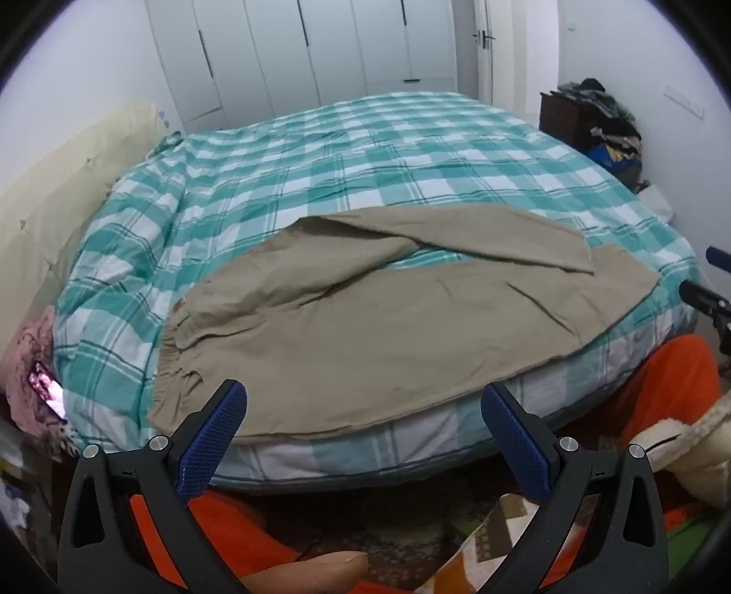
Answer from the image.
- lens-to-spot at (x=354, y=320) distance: 0.404 metres
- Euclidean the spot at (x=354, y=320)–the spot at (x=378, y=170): 0.482 metres
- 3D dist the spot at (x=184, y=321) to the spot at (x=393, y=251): 0.388 metres
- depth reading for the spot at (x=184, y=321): 0.423 metres
